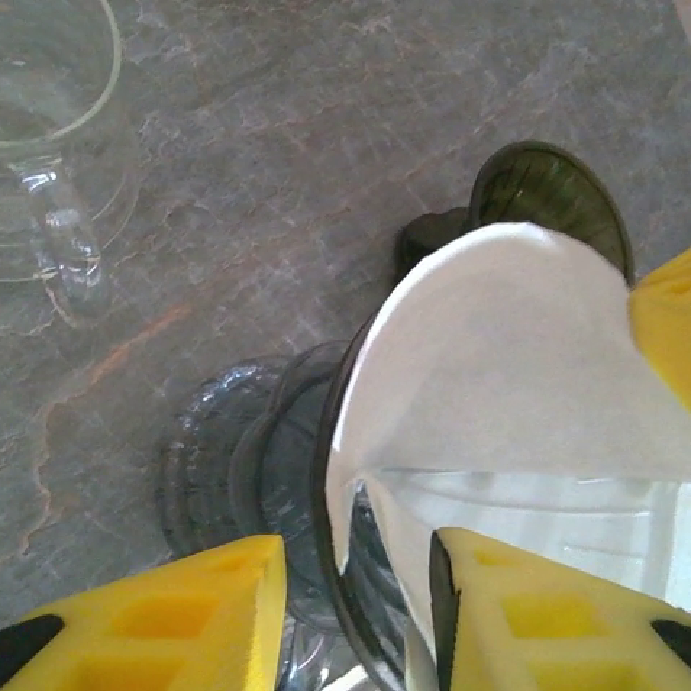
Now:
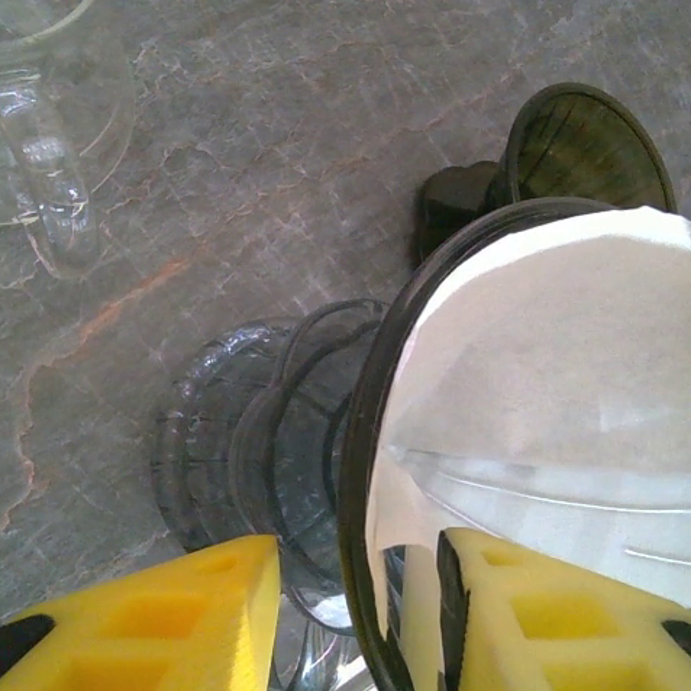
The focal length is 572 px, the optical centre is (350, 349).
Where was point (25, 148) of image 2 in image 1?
[47, 217]
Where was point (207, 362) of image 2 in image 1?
[206, 398]
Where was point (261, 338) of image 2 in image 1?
[254, 375]
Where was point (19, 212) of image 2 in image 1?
[39, 269]
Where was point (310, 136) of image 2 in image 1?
[298, 191]
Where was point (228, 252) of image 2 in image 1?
[224, 297]
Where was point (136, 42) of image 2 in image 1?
[141, 114]
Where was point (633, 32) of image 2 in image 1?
[598, 83]
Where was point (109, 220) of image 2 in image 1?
[117, 272]
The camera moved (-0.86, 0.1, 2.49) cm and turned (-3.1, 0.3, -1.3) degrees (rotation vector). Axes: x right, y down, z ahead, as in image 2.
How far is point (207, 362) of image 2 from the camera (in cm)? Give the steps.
Match in image 1: (206, 398)
Lens distortion: small
Corrected for the turn = (206, 398) rotated by (3.1, -0.3, 1.3) degrees = (203, 364)
Disparity in x = 203 - 207 = -4 px, too small to triangulate
Depth ≈ 22.0 cm
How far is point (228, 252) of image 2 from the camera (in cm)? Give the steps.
Match in image 1: (224, 297)
Lens distortion: small
Corrected for the turn = (224, 297) rotated by (3.1, -0.3, 1.3) degrees = (222, 263)
Disparity in y = 263 - 252 = 11 px
Pixels from centre = 263 - 349 = -86 px
Depth = (focal length · move down - pixels from centre · move ahead) / disparity = (572 · 0.1 - (-86) · 2.49) / 11 = (57.2 - (-214.14)) / 11 = 271.34 / 11 = 24.7 cm
